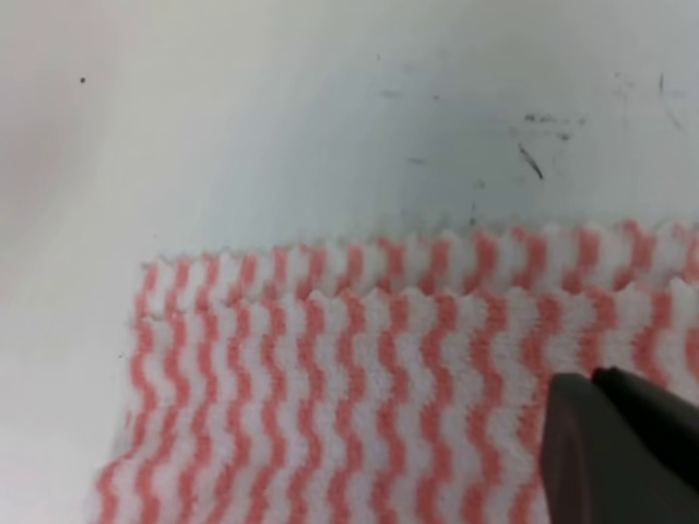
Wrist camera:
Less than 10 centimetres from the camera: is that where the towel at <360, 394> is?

No

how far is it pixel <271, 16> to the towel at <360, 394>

~15.5 centimetres

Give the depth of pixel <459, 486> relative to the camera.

~19.9 centimetres

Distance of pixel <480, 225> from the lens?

~21.3 centimetres

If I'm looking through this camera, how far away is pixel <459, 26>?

~23.1 centimetres

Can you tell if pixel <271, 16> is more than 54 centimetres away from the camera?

No

